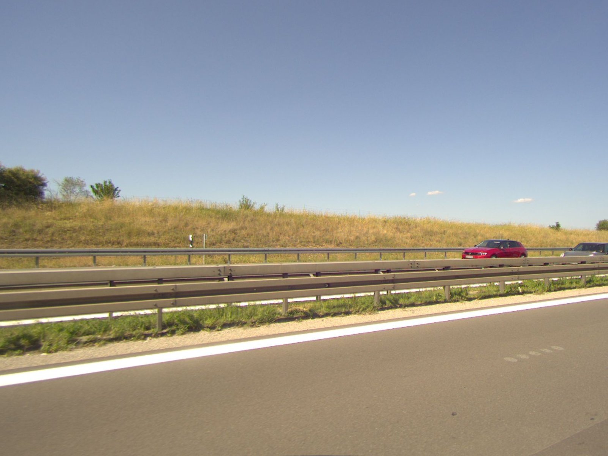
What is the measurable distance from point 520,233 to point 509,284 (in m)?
33.0

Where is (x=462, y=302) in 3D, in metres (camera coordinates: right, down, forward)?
(3.39, 1.53, 7.80)

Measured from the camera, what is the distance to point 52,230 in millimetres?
19303

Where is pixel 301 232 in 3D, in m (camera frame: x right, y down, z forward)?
(-0.16, 0.31, 25.93)

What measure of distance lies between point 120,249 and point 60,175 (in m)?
10.5

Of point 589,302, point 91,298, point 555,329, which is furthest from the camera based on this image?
point 589,302

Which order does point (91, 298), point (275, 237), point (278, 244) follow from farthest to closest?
point (275, 237)
point (278, 244)
point (91, 298)

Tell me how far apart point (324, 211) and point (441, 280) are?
22.5 meters

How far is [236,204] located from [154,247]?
12164 millimetres

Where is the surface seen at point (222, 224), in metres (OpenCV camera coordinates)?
(-5.10, -0.20, 24.03)

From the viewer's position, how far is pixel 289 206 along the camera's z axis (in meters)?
28.5

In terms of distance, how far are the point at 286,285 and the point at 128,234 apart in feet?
56.0

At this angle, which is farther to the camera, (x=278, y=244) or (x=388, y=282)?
(x=278, y=244)

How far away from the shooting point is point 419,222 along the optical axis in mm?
33473

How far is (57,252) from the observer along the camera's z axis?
16317 millimetres

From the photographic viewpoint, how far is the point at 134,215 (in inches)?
882

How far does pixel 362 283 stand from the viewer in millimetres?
6832

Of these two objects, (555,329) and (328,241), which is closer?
(555,329)

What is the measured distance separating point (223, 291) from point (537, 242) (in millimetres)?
40550

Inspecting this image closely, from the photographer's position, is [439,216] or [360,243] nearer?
[360,243]

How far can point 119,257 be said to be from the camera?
18263 mm

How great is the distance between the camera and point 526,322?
606cm

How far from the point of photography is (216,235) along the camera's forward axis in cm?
2295
